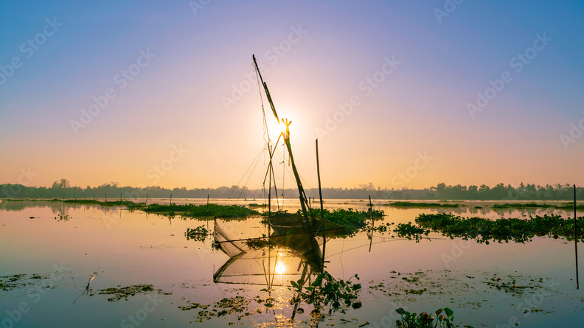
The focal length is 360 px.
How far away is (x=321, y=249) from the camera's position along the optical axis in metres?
20.4

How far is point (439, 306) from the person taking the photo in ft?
30.9

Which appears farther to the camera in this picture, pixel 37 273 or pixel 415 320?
pixel 37 273

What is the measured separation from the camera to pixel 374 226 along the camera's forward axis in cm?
3226

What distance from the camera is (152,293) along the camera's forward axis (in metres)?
11.1

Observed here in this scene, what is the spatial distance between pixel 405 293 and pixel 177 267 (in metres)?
9.31

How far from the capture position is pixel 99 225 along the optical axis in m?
33.0

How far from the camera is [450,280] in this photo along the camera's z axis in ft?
41.0

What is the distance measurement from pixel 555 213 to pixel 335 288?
48152mm

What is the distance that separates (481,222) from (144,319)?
94.0ft

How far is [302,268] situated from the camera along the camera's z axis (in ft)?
48.2

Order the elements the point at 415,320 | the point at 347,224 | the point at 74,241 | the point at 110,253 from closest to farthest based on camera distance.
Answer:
1. the point at 415,320
2. the point at 110,253
3. the point at 74,241
4. the point at 347,224

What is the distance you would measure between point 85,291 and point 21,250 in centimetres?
1107

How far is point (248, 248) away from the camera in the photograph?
14.7 metres

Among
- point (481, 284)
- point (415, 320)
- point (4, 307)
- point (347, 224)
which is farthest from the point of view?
point (347, 224)

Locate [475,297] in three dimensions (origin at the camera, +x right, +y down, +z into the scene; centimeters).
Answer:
(548, 401, 1033)

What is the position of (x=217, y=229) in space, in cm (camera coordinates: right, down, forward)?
(-366, 328, 1770)

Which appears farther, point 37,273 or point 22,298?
point 37,273

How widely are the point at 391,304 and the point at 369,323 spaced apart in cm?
175

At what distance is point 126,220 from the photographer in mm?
38858

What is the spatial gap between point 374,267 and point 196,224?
23.3 meters

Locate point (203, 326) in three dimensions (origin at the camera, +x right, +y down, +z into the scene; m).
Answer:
(-2.04, 3.81, 8.27)

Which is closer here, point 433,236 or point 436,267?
point 436,267
